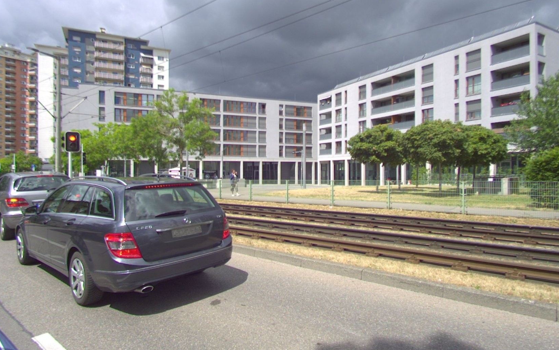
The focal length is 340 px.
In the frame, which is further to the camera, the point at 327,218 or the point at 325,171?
the point at 325,171

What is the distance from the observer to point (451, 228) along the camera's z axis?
28.9 feet

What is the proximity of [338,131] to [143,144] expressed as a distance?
1488 inches

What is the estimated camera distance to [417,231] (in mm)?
9171

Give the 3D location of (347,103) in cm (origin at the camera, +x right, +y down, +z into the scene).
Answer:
(1147, -1184, 5811)

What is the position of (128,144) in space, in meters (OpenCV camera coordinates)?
(-14.96, -2.98, 32.74)

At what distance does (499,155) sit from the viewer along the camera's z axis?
21.3 meters

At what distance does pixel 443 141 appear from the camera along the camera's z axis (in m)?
18.0

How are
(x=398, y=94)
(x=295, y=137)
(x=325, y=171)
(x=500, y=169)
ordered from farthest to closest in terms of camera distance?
(x=325, y=171) → (x=295, y=137) → (x=398, y=94) → (x=500, y=169)

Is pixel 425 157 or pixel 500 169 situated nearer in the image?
pixel 425 157

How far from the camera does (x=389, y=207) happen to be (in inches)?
515

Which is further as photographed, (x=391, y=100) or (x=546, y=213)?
(x=391, y=100)

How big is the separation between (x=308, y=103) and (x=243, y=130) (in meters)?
15.7

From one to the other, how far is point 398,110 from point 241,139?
3022cm

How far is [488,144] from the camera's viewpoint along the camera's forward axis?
68.1 feet

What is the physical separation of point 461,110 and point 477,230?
37385 millimetres

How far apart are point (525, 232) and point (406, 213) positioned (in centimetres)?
435

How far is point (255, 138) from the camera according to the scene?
67.6m

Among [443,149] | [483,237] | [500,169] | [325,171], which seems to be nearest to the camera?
[483,237]

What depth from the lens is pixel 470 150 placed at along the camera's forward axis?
1852 cm

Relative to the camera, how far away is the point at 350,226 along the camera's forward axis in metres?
10.2

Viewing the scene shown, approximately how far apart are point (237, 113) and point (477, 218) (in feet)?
192

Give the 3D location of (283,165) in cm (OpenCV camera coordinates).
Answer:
(71, -194, 7276)
